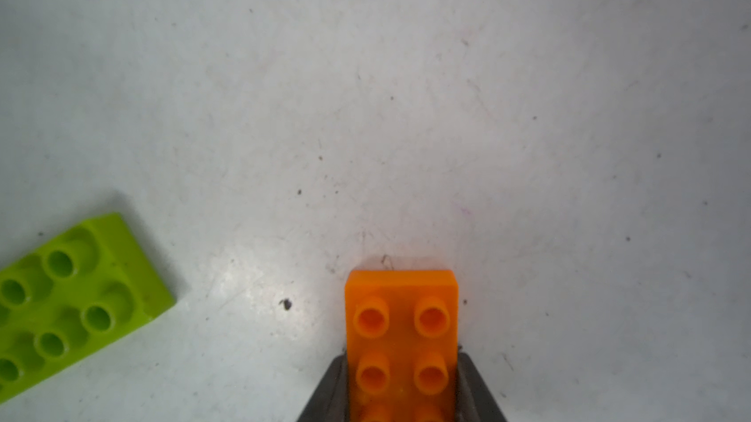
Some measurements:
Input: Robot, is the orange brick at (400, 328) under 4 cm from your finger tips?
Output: Yes.
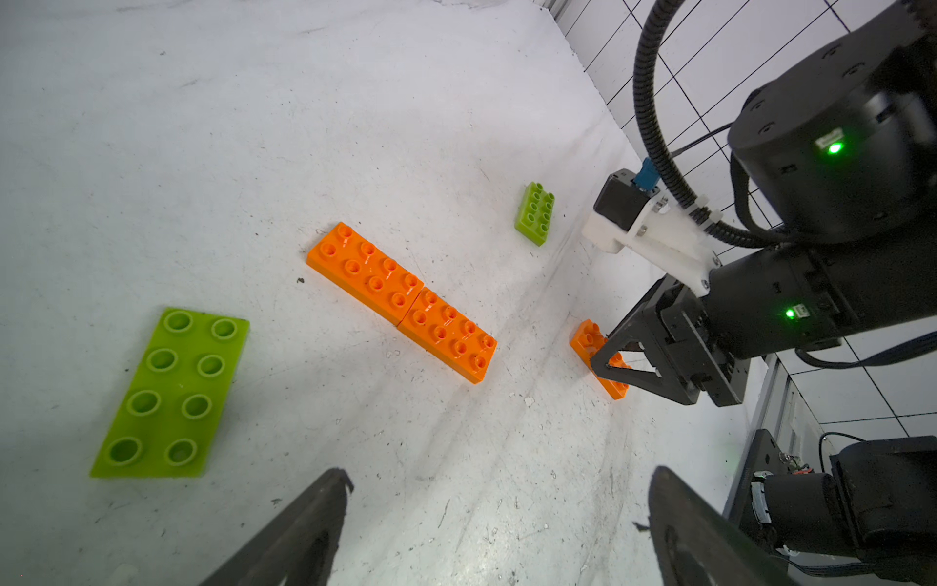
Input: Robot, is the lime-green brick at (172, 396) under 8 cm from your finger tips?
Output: No.
